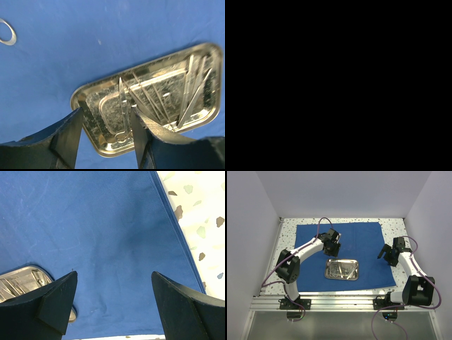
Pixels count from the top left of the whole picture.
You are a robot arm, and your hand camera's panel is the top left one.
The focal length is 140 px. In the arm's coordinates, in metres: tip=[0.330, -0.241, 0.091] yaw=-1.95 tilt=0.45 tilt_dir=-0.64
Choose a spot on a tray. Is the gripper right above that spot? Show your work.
Tray: at (88, 105)
Spot straight below the gripper: (103, 84)
Offset right in the image: about -0.026 m
Offset up in the image: about -0.036 m
Image right, in the arm's axes = (cos(yaw), sin(yaw)) = (cos(-1.95), sin(-1.95)) = (-0.370, -0.929)
Image up, in the arm's axes = (-sin(yaw), cos(yaw)) = (0.929, -0.370)
Move = offset right * image right + offset up * image up = -0.026 * (-0.370, -0.929) + (-0.036) * (0.929, -0.370) = (-0.024, 0.037) m
New position = tip + move = (0.330, -0.241) + (-0.024, 0.037) = (0.306, -0.204) m
Distance to move = sqrt((-0.024)^2 + 0.037^2) = 0.044 m
Lined up (within 0.02 m)? 0.044 >= 0.02, so no
